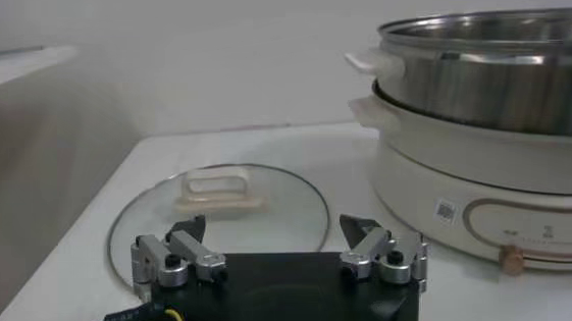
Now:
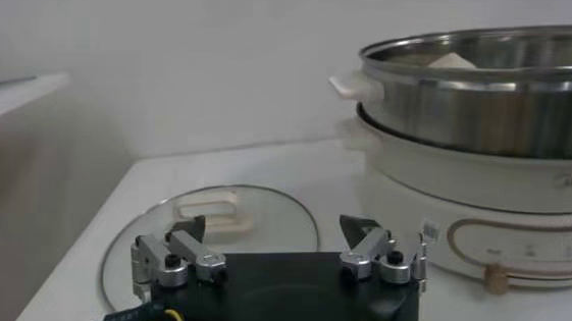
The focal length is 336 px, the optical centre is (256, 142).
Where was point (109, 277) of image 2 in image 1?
[116, 248]
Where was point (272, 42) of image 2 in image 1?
[284, 20]
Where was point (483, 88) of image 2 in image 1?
[509, 61]
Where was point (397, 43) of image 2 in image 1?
[417, 22]
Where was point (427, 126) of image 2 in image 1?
[449, 102]
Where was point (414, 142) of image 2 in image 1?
[433, 118]
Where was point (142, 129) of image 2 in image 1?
[149, 106]
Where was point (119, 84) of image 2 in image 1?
[127, 58]
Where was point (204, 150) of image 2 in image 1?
[211, 129]
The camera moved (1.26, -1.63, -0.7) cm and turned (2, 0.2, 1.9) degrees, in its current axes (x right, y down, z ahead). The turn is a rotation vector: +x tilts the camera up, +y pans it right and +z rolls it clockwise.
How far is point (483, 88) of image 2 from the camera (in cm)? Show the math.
Same point in image 1: (509, 61)
Lens distortion: small
Corrected for the turn = (509, 61) rotated by (-2, -0.2, -1.9) degrees = (503, 65)
Shift in y = 65 − 88 = -23 px
Pixels from centre = 65 − 142 = -77 px
Depth = (focal length × move down − pixels from centre × move ahead) / shift = (336 × (-1.63) − (-77) × (-0.7)) / (-23) = (-547.68 − 53.9) / (-23) = -601.58 / (-23) = 26.2 cm
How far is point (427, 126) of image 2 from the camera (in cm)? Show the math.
Same point in image 1: (449, 102)
Lens distortion: small
Corrected for the turn = (449, 102) rotated by (-2, -0.2, -1.9) degrees = (445, 108)
Shift in x = 445 − 427 = 18 px
Pixels from centre = 445 − 256 = 189 px
Depth = (focal length × move right − pixels from centre × move ahead) / shift = (336 × 1.26 − 189 × (-0.7)) / 18 = (423.36 − (-132.3)) / 18 = 555.66 / 18 = 30.9 cm
